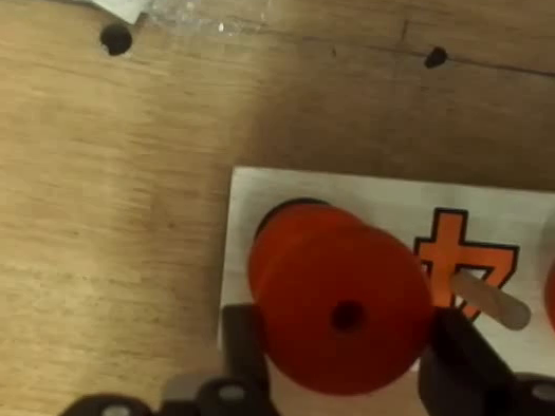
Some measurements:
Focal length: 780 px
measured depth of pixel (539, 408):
125 mm.
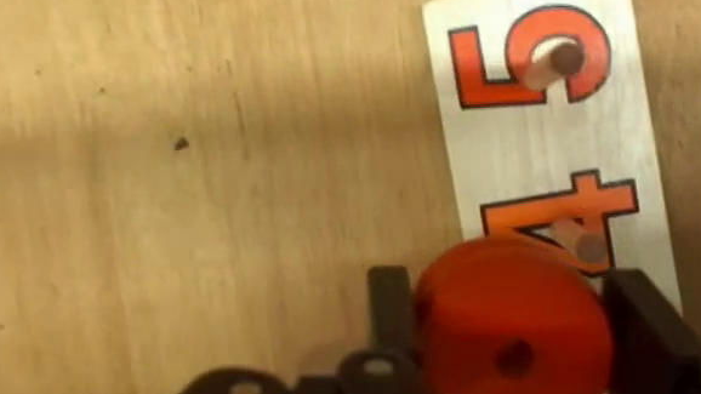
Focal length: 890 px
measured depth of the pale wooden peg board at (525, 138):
247 mm.
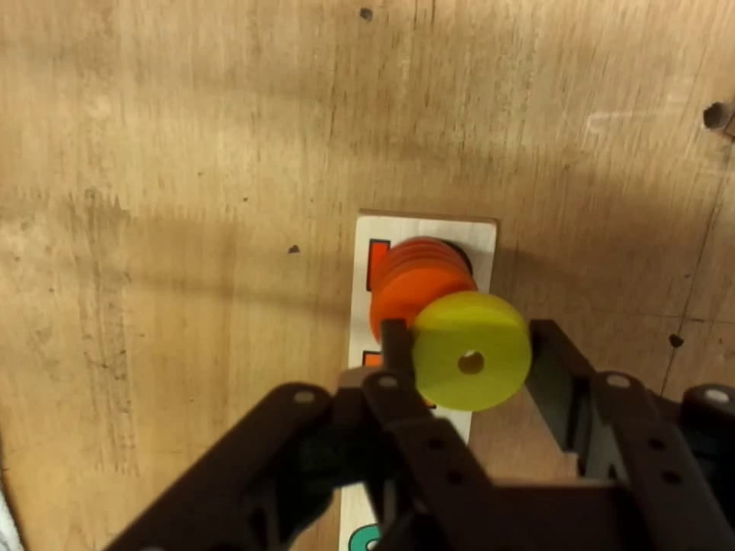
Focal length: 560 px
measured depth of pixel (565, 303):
231 mm.
